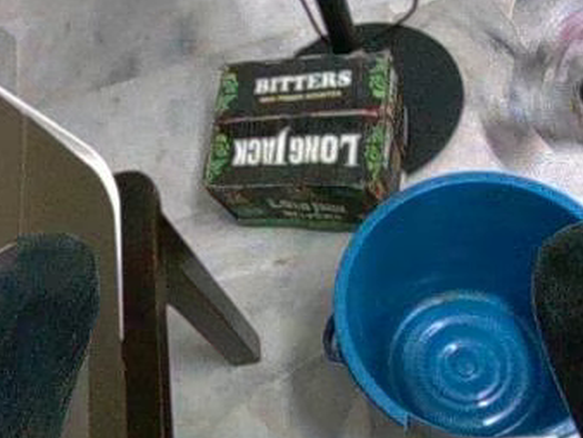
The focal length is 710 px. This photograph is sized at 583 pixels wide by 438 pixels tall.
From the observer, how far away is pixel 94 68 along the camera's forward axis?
45.13 inches

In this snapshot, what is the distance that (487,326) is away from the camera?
2.777 ft

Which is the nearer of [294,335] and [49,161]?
[49,161]

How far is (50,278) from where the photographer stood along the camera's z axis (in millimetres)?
83

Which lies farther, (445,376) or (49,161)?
(445,376)

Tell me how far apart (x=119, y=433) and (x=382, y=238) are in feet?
1.39

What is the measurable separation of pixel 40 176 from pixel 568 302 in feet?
1.03

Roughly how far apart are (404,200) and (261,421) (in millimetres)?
344

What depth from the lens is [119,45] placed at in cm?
115.7

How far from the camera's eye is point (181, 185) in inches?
40.08

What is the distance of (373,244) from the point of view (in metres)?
0.72

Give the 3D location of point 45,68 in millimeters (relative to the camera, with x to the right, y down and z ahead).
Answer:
(-413, -252, 1165)

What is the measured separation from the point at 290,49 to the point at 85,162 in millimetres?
733

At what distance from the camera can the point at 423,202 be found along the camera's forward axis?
0.71 meters

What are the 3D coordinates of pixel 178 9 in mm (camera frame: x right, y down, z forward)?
(-189, -348, 1168)

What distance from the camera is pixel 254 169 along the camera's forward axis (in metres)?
0.86

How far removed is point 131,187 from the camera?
53.7cm

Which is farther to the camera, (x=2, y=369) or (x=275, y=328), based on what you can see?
(x=275, y=328)

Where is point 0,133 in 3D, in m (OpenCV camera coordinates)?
(-0.142, -0.042, 0.339)

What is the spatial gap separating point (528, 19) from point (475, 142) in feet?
0.72

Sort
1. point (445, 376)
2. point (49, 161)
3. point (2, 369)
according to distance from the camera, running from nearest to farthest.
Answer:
point (2, 369)
point (49, 161)
point (445, 376)

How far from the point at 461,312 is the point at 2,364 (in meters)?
0.83

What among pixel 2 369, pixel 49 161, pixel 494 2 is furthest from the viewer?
pixel 494 2
